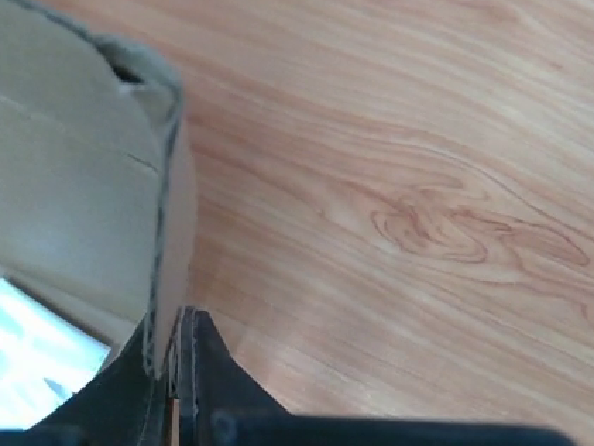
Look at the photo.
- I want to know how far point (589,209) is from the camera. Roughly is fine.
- ~26 centimeters.
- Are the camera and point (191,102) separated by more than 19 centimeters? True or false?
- True.
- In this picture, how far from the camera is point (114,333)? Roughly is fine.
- ~23 centimeters.
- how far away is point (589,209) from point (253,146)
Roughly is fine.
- ~13 centimeters.
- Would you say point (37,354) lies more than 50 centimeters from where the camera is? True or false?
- False.
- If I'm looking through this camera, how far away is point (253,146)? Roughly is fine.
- ~25 centimeters.
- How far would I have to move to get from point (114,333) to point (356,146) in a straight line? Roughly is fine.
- ~12 centimeters.
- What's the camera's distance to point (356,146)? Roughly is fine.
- ~25 centimeters.
